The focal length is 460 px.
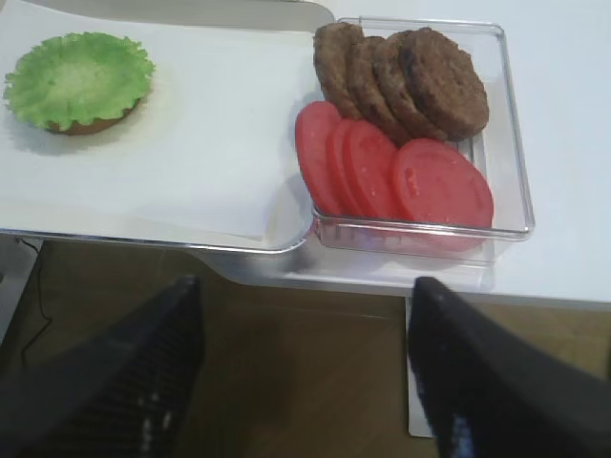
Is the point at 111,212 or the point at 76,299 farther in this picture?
the point at 76,299

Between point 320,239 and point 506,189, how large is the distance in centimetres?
13.4

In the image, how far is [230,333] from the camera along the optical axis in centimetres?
114.4

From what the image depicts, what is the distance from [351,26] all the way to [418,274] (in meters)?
0.193

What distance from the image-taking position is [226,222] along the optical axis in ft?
1.100

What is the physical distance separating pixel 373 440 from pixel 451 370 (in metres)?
1.044

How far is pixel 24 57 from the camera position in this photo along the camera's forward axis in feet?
1.268

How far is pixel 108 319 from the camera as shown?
1136 mm

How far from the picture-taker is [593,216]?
34.0 centimetres

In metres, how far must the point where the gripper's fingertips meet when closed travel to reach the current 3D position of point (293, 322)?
1.059

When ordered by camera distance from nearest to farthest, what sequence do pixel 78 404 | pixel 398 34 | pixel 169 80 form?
1. pixel 78 404
2. pixel 398 34
3. pixel 169 80

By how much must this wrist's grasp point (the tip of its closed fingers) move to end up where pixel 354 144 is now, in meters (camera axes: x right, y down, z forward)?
(0.030, -0.070, 0.172)

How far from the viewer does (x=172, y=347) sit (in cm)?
9.8

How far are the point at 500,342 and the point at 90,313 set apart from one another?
1221 millimetres

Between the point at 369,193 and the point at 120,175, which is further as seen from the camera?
the point at 120,175

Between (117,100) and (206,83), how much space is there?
0.076 metres

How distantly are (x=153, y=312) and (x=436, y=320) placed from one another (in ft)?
0.193

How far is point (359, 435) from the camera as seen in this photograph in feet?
3.369

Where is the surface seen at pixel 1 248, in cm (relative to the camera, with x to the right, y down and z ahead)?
(-72.1, 8.0, 110.4)

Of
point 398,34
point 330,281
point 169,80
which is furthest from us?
point 169,80

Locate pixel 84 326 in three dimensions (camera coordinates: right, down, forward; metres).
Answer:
(-0.537, 0.269, 1.127)

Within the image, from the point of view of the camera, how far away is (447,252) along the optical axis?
311 millimetres

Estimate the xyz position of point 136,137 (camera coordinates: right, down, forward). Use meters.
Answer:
(-0.137, -0.062, 0.375)

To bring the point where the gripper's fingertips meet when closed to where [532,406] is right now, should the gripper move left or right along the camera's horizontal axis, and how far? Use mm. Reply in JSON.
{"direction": "right", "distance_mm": 29}

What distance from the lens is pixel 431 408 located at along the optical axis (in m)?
0.105

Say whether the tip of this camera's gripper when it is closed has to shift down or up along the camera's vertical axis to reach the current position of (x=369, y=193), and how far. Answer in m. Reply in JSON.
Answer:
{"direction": "up", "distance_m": 0.038}

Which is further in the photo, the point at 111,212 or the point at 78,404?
the point at 111,212
